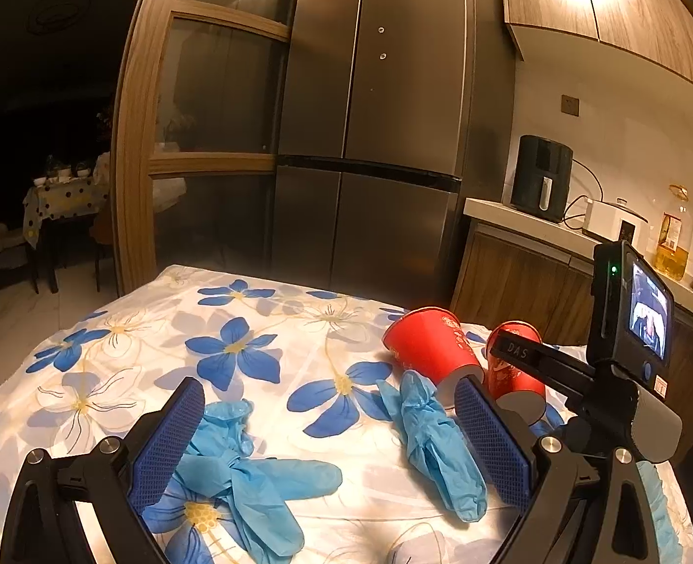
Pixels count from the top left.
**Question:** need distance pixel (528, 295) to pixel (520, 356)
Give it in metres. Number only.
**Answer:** 0.715

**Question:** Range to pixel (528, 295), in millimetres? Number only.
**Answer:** 757

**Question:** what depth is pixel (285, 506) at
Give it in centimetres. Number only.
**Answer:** 11.8

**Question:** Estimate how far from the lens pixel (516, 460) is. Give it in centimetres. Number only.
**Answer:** 6.0

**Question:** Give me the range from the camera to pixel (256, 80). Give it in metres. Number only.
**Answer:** 1.008

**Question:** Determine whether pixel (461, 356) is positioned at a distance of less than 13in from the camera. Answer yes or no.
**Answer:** yes

